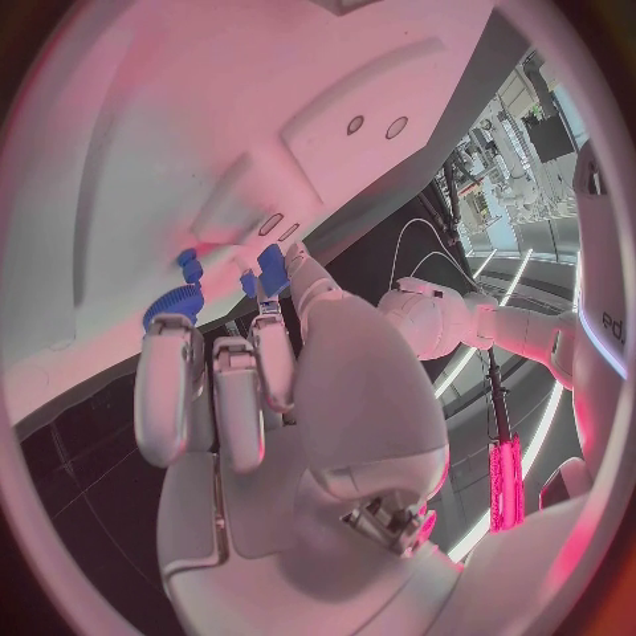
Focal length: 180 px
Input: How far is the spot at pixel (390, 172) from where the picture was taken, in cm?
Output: 20.3
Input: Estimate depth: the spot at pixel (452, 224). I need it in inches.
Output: 20.5
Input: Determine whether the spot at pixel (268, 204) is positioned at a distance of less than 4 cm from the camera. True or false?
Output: False
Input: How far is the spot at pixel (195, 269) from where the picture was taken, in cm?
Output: 10.2
